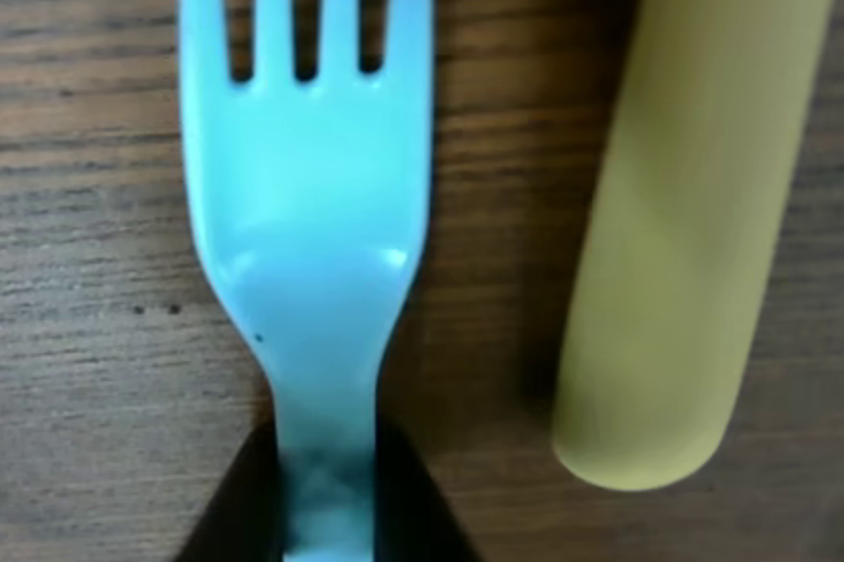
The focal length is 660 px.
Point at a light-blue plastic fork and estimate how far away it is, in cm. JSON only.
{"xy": [307, 153], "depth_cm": 6.8}
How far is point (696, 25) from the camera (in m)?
0.060
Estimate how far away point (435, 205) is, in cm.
7.7
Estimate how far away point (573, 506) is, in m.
0.107
